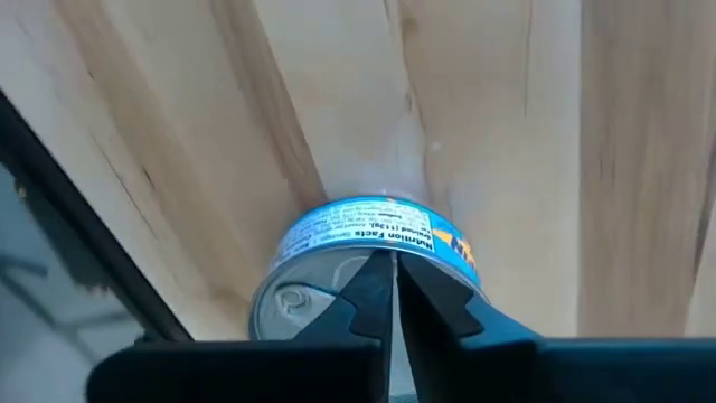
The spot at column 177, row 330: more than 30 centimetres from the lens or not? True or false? false
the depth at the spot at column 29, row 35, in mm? 111 millimetres
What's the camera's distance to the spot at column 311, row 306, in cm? 11.7 centimetres
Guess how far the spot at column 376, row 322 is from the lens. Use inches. 2.5 inches
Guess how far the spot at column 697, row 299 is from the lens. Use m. 0.150 metres
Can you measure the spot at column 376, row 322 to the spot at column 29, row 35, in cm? 13.6 centimetres
